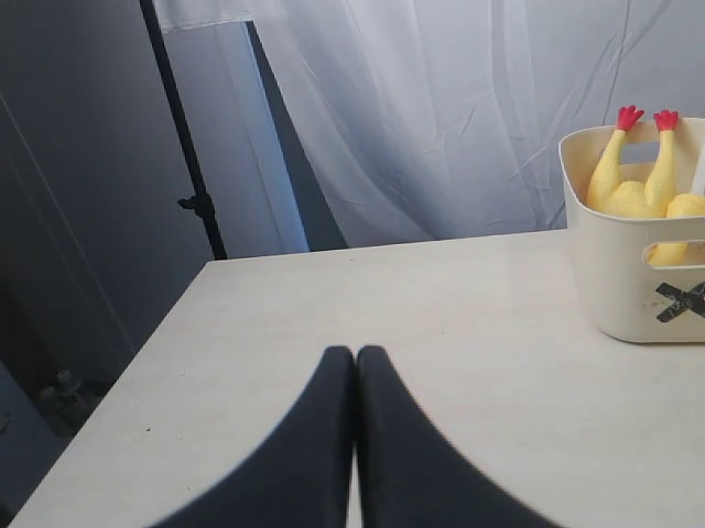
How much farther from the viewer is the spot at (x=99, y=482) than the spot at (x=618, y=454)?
I'd say 3.2 inches.
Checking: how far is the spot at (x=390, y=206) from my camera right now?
41.2 inches or so.
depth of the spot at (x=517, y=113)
32.1 inches from the camera.
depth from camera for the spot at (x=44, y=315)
Looks like 65.4 inches.
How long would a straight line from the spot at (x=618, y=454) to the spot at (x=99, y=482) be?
My estimate is 18.0 inches.
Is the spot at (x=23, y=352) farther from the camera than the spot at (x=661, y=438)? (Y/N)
Y.
